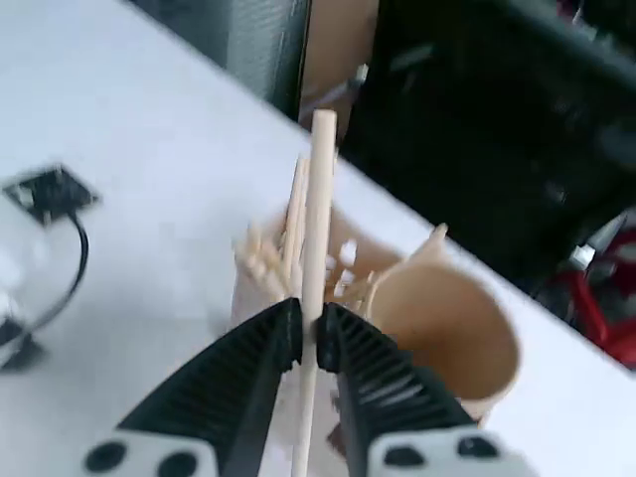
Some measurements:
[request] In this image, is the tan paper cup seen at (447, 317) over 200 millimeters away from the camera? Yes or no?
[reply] Yes.
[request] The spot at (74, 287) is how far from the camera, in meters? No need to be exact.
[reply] 0.35
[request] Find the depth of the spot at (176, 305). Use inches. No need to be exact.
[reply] 15
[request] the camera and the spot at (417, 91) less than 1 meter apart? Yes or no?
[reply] Yes.
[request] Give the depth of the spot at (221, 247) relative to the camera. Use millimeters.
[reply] 410
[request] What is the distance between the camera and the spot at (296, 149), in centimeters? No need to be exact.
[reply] 50
